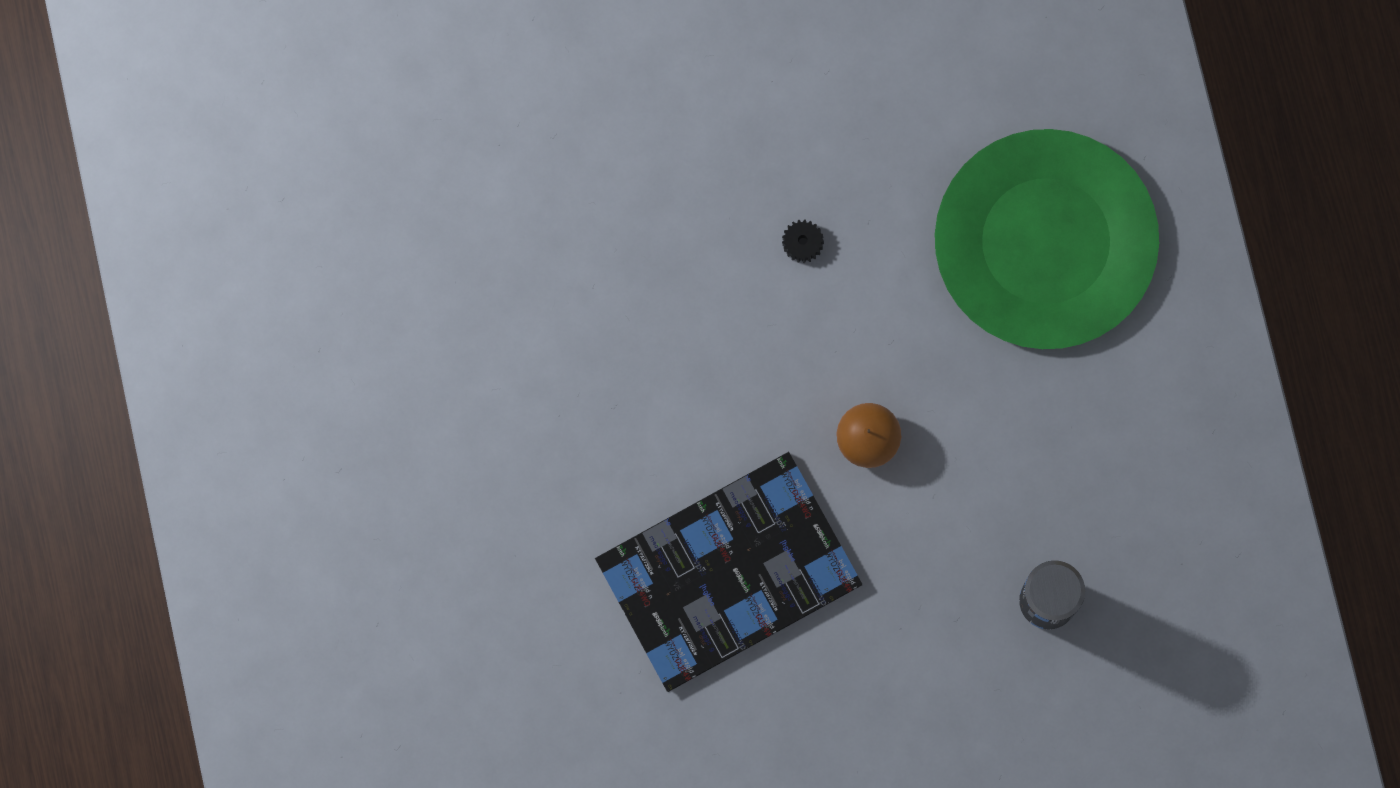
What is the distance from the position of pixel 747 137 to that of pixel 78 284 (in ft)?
3.707

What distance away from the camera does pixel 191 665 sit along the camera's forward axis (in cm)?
306.6

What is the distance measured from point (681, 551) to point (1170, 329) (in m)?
0.498

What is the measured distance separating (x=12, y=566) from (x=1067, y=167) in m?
1.459

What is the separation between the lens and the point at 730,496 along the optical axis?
9.987 ft

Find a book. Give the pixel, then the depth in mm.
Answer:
[728, 571], 3035 mm

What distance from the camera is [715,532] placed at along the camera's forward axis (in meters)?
3.040

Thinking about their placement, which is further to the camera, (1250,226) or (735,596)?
(1250,226)

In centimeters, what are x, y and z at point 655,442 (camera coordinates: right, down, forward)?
(-4.1, 4.5, 306.9)

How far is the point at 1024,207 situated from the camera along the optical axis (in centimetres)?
307.4

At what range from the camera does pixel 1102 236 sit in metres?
3.066

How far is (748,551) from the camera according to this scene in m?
3.036

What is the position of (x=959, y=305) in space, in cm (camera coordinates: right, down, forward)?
(24.1, -8.2, 305.3)

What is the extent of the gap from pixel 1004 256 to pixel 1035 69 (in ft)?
0.596

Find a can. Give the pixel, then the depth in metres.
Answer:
[1052, 594], 2.895 metres

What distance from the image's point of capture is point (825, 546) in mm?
3033

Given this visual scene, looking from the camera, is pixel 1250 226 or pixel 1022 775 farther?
pixel 1250 226

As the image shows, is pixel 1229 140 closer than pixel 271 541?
No

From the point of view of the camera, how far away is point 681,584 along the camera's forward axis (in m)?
3.036
